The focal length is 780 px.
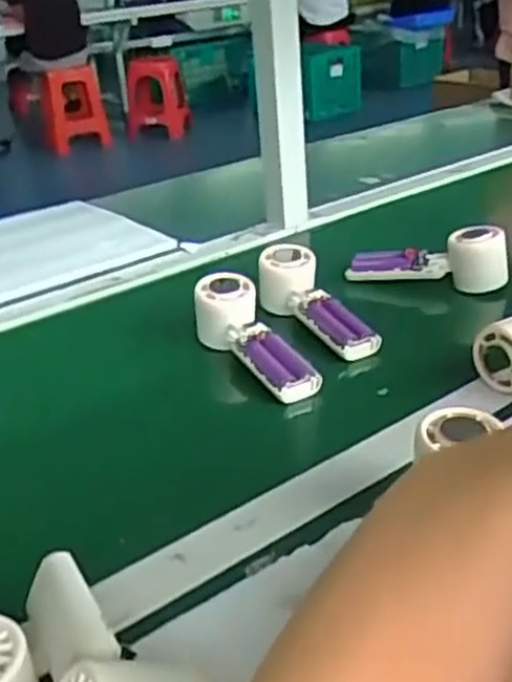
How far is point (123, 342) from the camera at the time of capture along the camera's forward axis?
0.788 m

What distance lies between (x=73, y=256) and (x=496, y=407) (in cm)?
57.6

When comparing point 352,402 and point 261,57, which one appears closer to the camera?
point 352,402

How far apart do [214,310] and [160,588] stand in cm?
30.1

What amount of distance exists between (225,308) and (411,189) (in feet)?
1.747

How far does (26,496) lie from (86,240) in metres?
0.430

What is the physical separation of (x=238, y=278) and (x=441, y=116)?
97.2cm

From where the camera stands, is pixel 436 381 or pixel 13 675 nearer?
pixel 13 675

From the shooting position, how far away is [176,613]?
447 mm

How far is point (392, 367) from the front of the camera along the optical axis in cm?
71.5

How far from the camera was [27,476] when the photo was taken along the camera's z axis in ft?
2.290

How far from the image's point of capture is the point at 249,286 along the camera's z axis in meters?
0.732

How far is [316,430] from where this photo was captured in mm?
730

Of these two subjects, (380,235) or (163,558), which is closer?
(163,558)

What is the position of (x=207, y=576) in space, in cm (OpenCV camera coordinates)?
(-3.0, 14.4, 48.0)

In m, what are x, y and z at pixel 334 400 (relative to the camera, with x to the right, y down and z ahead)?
(0.072, 0.054, 0.721)

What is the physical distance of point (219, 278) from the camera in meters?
0.729

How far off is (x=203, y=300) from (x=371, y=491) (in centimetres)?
26.8

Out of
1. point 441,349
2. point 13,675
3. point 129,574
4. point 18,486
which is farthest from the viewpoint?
point 441,349

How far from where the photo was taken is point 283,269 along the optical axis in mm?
771

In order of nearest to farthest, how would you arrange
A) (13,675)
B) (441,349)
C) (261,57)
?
(13,675)
(441,349)
(261,57)

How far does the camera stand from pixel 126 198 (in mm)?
1228

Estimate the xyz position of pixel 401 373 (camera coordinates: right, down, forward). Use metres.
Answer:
(0.133, 0.029, 0.716)
